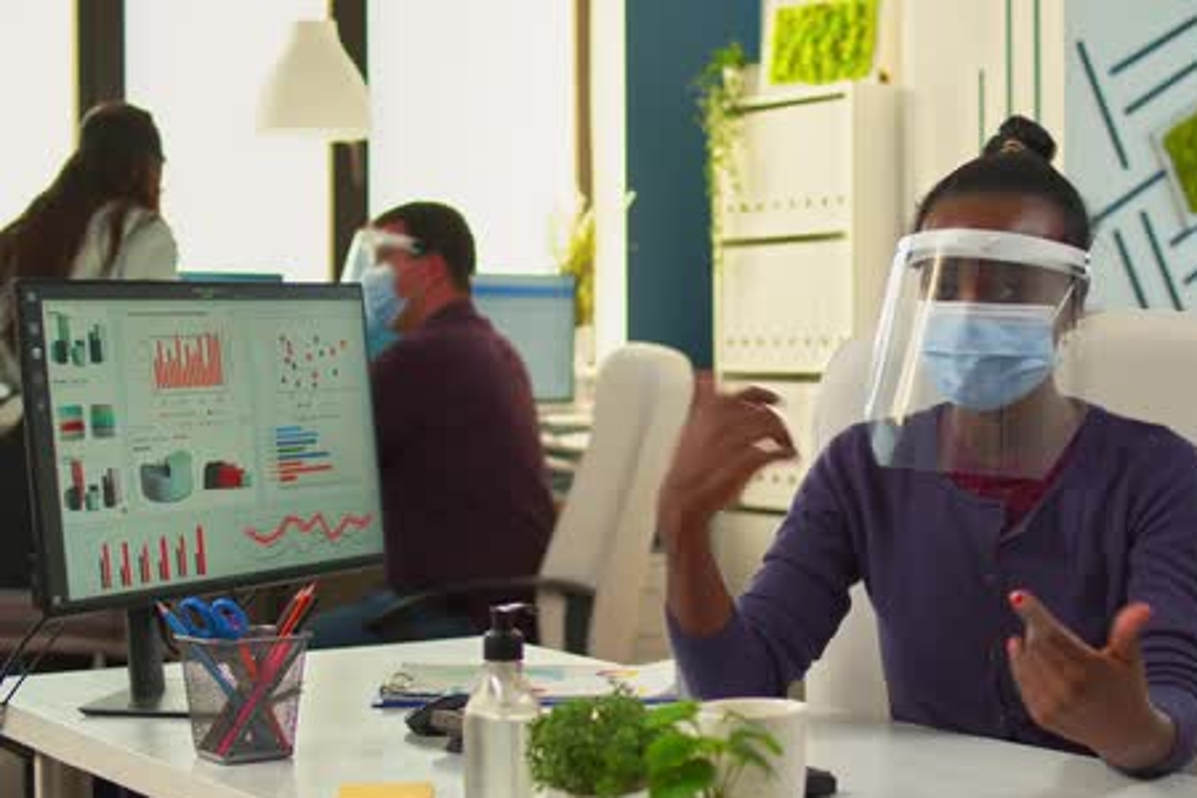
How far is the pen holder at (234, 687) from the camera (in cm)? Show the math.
Opposite edges: (258, 625), (258, 762)
Actual size ≈ 11.2 cm
Size in pixels = 762 - 625 = 137 px
Focal length ≈ 2170 px
Depth = focal length * actual size / size in pixels = 2170 * 11.2 / 137 = 177.4 cm
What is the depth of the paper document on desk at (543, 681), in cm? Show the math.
Opposite edges: (379, 687), (678, 679)
Actual size ≈ 30.1 cm
Size in pixels = sqrt((678 - 379)^2 + (687 - 679)^2) = 299 px
Depth = focal length * actual size / size in pixels = 2170 * 30.1 / 299 = 218.5 cm
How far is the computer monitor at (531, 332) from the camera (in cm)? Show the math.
Opposite edges: (538, 274), (538, 401)
Actual size ≈ 35.2 cm
Size in pixels = 401 - 274 = 127 px
Depth = focal length * actual size / size in pixels = 2170 * 35.2 / 127 = 601.4 cm
